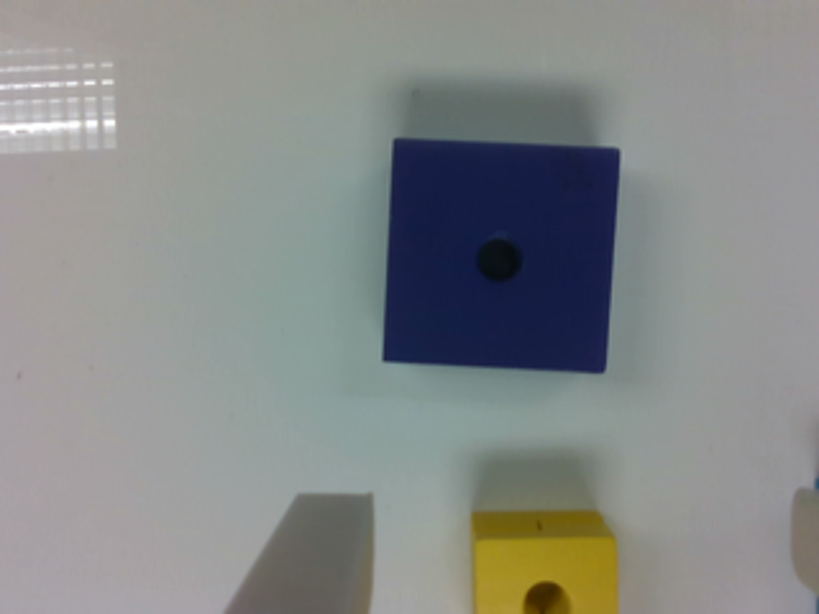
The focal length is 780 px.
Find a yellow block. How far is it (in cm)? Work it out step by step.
Position in the image: (541, 561)
Endpoints: (474, 562), (615, 562)
Apparent size = 615 − 474 = 141 px
True size ≈ 5.0 cm
Depth = focal length × true size / apparent size = 780 × 5.0 / 141 = 27.7 cm
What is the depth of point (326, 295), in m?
0.307
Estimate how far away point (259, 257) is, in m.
0.306
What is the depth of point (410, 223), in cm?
27.7
